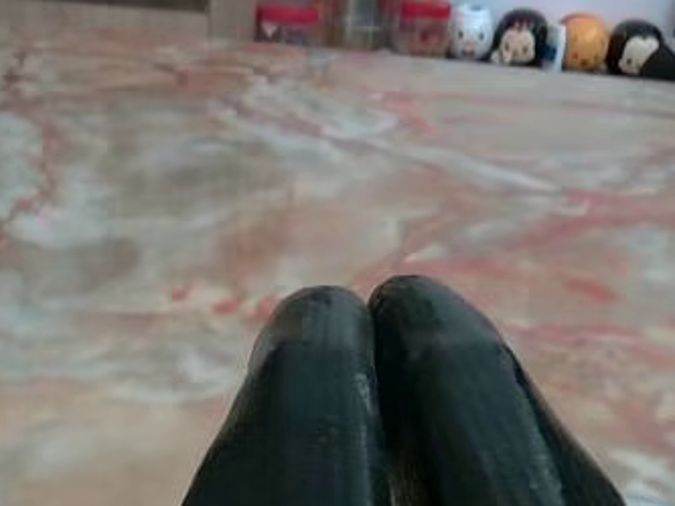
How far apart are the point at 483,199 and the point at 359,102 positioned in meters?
0.22

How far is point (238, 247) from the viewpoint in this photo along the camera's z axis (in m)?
0.41

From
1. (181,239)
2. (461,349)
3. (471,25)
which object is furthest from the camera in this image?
(471,25)

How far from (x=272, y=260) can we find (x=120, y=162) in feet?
0.54

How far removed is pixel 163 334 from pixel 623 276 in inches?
8.99

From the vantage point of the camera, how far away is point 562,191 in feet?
1.70

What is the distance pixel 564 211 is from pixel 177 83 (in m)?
0.36

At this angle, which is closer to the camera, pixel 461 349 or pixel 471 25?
pixel 461 349

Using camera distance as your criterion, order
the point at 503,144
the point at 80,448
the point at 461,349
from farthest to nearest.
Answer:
the point at 503,144, the point at 80,448, the point at 461,349

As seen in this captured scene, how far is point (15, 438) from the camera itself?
0.868ft

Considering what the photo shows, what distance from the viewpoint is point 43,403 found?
28.2cm

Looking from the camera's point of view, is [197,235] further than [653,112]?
No

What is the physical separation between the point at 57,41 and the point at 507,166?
0.51 meters

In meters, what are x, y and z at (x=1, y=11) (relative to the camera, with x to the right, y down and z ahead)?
(-0.507, -0.365, 1.204)

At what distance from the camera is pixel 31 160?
1.644ft

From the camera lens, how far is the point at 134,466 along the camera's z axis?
25.7 centimetres

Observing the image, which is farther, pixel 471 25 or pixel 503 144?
pixel 471 25

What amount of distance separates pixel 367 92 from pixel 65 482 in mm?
524

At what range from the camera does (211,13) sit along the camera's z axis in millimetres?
1170

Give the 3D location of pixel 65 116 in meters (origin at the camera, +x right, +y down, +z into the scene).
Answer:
(-0.201, -0.101, 0.595)

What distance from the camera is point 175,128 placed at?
1.905 ft

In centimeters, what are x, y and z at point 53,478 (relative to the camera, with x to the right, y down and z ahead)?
(-8.8, 7.0, 25.0)

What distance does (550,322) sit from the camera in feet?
1.18
